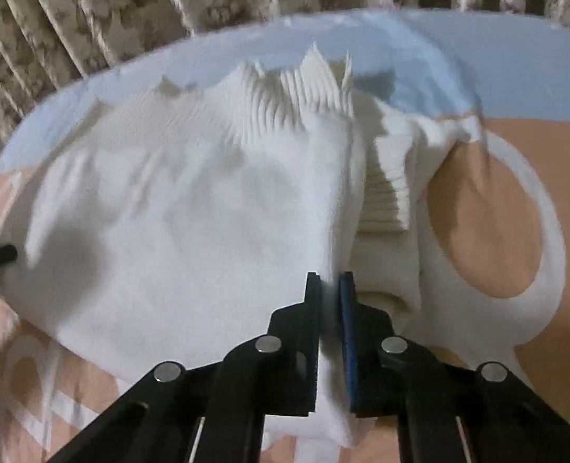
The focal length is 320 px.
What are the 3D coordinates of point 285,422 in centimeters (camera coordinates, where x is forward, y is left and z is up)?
(11.3, 0.2, -7.6)

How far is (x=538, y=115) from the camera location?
7.33 inches

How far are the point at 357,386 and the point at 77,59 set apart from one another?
3.176 ft

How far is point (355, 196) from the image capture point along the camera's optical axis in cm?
15.3

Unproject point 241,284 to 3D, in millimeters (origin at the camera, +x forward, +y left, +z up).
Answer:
(165, 23, -27)

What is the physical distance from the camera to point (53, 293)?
7.97 inches

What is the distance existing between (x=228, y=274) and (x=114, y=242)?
10.5 centimetres

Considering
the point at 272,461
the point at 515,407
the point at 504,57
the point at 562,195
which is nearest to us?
the point at 515,407

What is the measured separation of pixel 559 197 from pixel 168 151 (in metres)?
0.294

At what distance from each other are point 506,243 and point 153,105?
1.113ft

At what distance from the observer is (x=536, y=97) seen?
0.643 feet

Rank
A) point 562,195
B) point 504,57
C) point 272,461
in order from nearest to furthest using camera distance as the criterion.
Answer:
point 272,461, point 562,195, point 504,57

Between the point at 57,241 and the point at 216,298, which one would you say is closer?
the point at 216,298

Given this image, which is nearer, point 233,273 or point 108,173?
point 233,273

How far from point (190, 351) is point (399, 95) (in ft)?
0.778

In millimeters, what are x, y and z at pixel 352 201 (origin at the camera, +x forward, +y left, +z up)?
(152, -32, 14)

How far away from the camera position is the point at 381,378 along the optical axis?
0.070 metres

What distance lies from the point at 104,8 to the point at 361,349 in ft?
2.651

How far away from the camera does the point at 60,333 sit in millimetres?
185

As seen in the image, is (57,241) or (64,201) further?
(64,201)

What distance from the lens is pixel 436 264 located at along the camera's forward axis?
0.516 ft

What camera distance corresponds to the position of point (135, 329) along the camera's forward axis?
17.4 centimetres

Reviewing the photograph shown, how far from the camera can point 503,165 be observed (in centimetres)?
17.4
